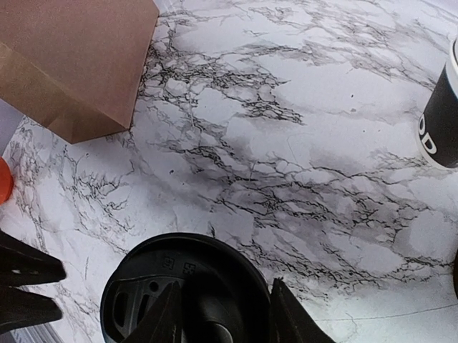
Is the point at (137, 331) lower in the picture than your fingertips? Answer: yes
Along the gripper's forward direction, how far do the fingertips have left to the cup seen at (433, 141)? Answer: 0.090 m
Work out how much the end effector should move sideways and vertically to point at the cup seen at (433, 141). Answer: right: 0.180 m, up: 0.040 m
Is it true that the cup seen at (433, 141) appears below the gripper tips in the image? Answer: no
